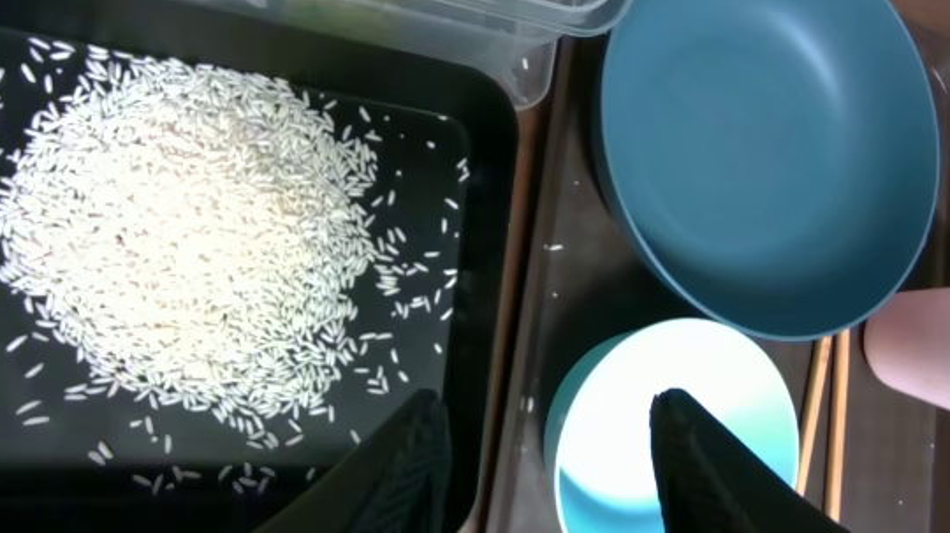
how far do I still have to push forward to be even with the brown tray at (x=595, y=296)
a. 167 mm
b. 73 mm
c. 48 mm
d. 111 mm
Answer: a
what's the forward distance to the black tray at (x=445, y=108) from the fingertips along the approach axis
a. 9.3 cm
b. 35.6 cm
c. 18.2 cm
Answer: c
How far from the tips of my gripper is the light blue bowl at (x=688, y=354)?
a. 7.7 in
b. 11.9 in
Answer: a
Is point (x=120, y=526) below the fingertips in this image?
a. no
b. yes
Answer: b
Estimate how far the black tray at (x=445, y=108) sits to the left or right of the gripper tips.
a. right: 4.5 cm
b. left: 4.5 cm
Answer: b
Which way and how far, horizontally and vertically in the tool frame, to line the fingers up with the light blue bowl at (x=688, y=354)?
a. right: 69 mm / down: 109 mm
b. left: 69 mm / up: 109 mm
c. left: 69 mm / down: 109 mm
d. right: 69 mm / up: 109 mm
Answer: a
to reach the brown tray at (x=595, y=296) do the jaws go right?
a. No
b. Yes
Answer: b
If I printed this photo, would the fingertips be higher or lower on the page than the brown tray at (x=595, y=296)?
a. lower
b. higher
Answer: a
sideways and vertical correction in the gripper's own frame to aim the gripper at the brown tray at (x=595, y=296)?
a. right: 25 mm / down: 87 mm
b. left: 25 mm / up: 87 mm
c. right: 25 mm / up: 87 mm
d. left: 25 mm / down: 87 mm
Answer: a
